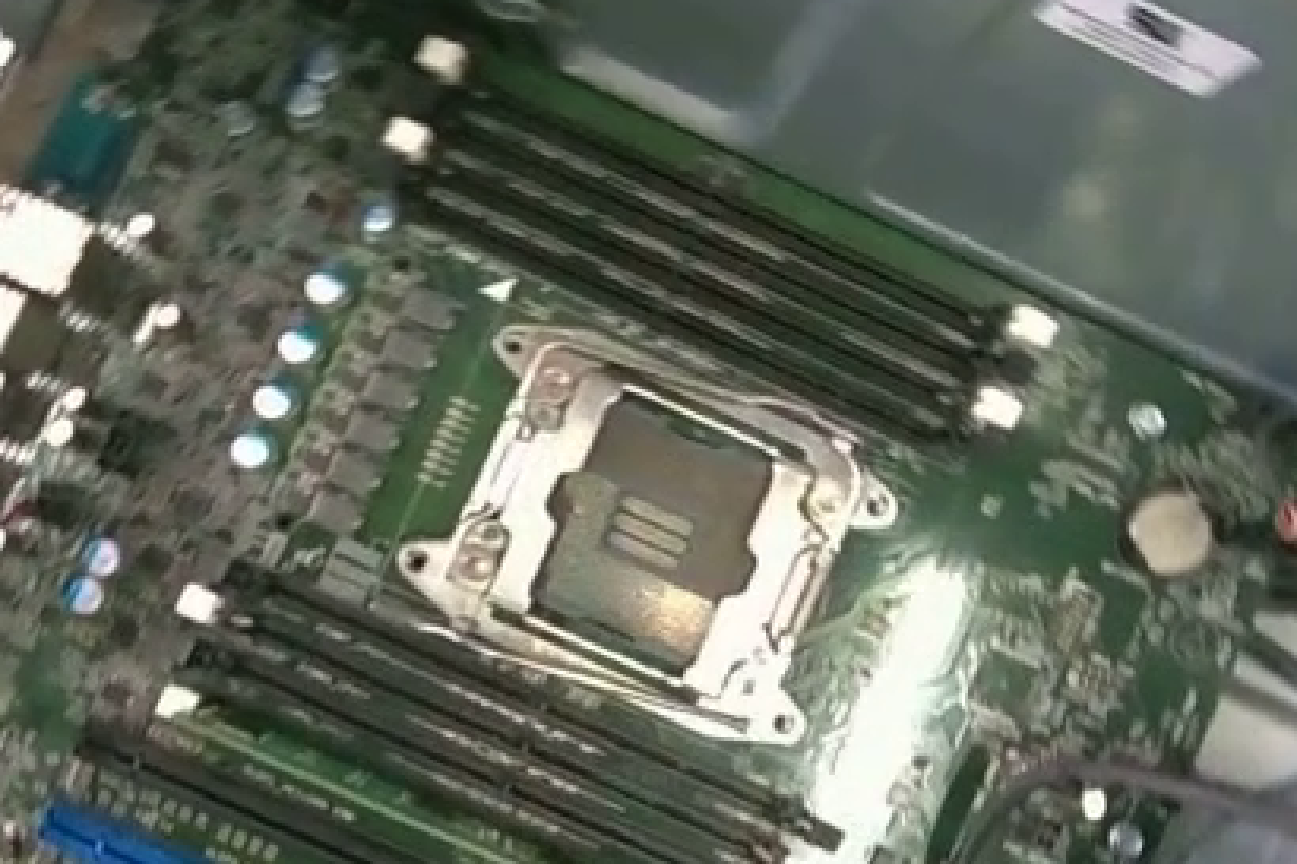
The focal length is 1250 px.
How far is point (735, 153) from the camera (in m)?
0.300
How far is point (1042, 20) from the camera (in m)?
0.198
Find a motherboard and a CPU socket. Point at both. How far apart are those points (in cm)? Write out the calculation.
Motherboard: at (545, 539), depth ≈ 28.6 cm
CPU socket: at (653, 530), depth ≈ 29.3 cm
Difference across the image ≈ 2.5 cm
Depth difference = 29.3 − 28.6 = 0.7 cm
Distance = √(difference across the image² + depth difference²) = √(2.5² + 0.7²) = 2.6 cm
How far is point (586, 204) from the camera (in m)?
0.296
